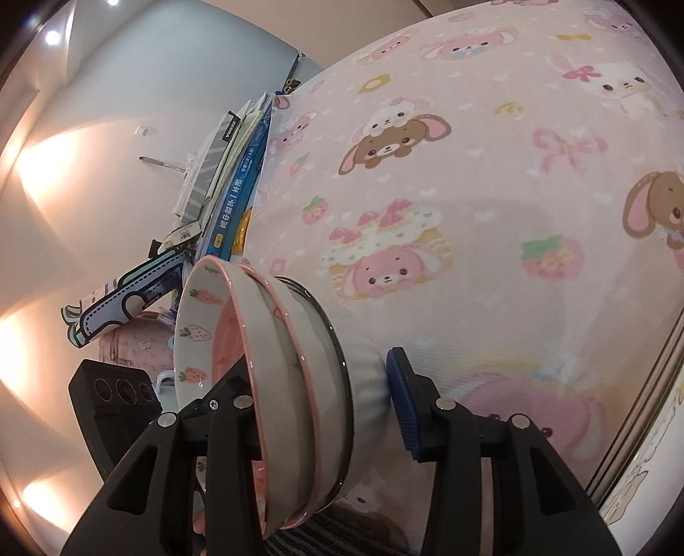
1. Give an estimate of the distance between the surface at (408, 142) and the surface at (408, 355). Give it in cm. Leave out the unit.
13.9
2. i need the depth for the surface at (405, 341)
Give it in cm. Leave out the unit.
13.3
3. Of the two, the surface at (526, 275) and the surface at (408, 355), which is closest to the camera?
surface at (526, 275)
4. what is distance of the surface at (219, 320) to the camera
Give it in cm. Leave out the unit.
13.7
